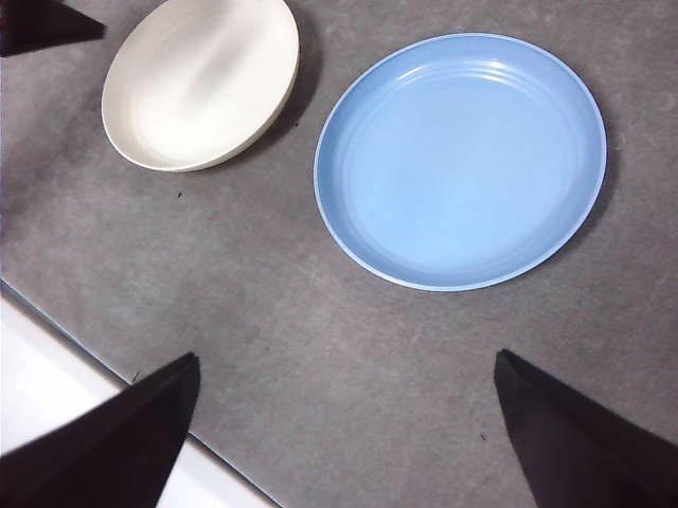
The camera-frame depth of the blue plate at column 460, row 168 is 35.2 cm.
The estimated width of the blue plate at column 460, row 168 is 19.7 cm.
